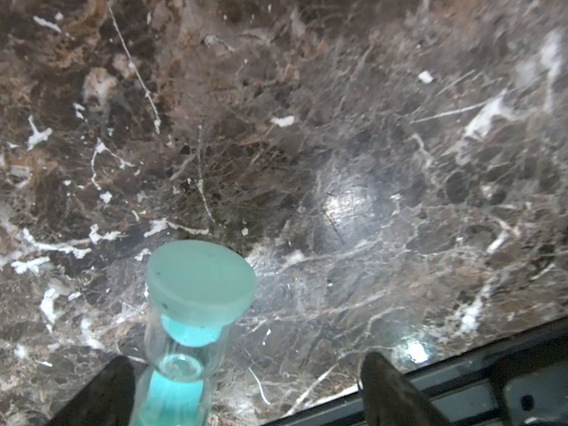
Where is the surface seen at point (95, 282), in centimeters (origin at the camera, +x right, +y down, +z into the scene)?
(-9.6, 3.3, 13.3)

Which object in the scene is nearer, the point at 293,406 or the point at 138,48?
the point at 138,48

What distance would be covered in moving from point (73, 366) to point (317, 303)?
0.141 metres

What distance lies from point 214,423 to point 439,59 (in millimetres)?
208

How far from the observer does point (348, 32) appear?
111 mm

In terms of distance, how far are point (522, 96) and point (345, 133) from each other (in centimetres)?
7.0

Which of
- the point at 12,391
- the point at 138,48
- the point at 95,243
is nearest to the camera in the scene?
the point at 138,48

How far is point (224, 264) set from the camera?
115 mm

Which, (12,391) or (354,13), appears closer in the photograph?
(354,13)

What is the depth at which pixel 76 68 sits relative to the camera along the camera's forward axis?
10.3 centimetres

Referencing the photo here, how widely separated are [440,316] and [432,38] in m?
0.121

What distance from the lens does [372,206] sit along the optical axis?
13.4 centimetres

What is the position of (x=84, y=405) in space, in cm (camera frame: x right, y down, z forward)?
(-5.0, 4.5, 6.5)

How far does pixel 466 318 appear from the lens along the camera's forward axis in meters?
0.159

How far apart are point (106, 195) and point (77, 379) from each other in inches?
4.28

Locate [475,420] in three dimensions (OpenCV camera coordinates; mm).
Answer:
(109, 112, 181)

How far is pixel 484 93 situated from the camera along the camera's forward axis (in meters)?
0.124

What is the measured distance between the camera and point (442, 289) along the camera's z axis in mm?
152

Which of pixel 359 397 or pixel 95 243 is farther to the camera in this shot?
pixel 359 397

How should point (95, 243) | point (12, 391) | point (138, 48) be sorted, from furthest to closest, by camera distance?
1. point (12, 391)
2. point (95, 243)
3. point (138, 48)

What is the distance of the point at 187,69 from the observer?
0.354ft

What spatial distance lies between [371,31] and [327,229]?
0.252 ft

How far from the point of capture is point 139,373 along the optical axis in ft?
0.500
